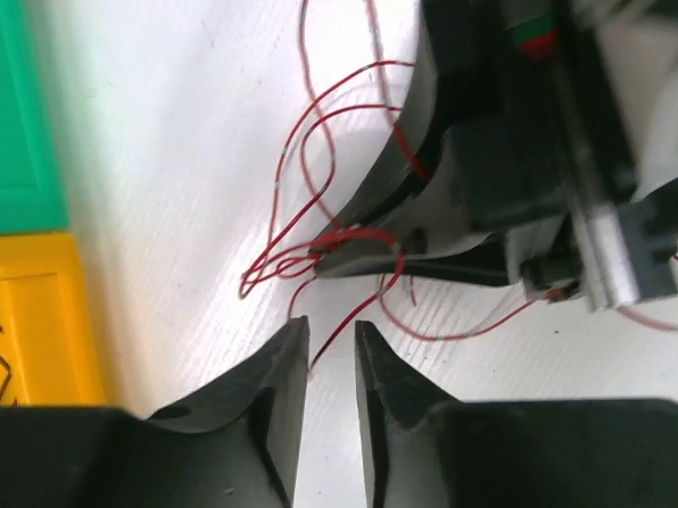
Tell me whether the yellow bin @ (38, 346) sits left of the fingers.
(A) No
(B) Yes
B
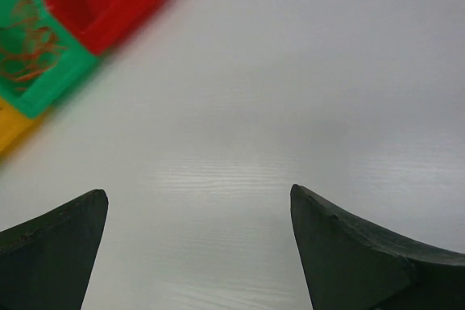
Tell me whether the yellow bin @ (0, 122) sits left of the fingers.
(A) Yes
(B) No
A
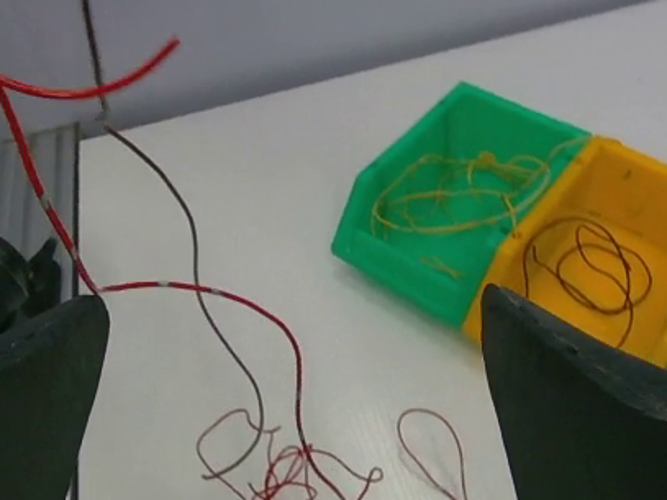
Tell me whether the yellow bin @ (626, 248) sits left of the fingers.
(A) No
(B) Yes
A
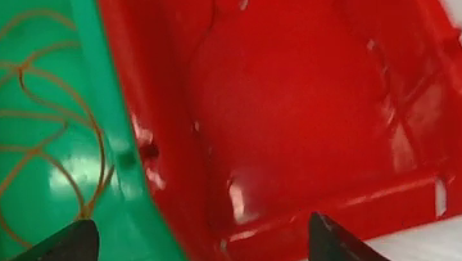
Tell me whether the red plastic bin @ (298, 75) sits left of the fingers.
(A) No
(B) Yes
A
